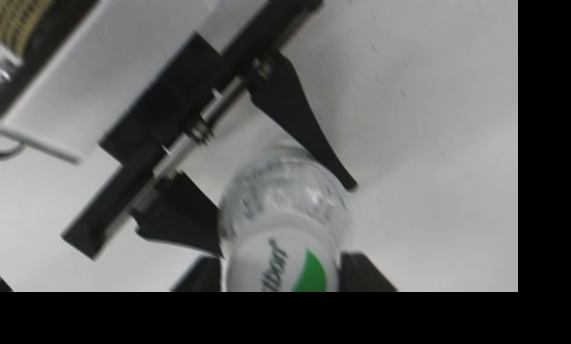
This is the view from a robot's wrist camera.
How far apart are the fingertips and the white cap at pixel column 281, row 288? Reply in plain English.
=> Distance from the fingertips to the white cap at pixel column 281, row 288: 10 millimeters.
